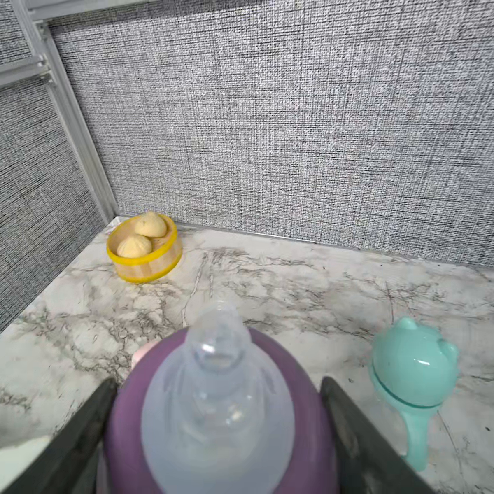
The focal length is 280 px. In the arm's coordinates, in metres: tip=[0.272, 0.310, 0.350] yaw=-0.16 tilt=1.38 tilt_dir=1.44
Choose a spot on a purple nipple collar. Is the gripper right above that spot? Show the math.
Purple nipple collar: at (125, 427)
Where the gripper would land: below the image
Error right in the image ≈ -0.024 m
Error up in the image ≈ -0.013 m, after correcting for the viewing angle (in raw pixels, the point is above the landing spot)
Image right, in the arm's axes = (cos(yaw), sin(yaw)) = (cos(-0.16), sin(-0.16)) = (0.987, -0.159)
Image up, in the arm's axes = (-sin(yaw), cos(yaw)) = (0.159, 0.987)
Move = error right · image right + error up · image up = -0.024 · (0.987, -0.159) + (-0.013) · (0.159, 0.987) = (-0.026, -0.009) m
New position = tip + move = (0.272, 0.310) + (-0.026, -0.009) = (0.246, 0.301) m
Length of the move = √((-0.026)² + (-0.009)²) = 0.028 m
Lined up (within 0.02 m)? 0.028 ≥ 0.02, so no
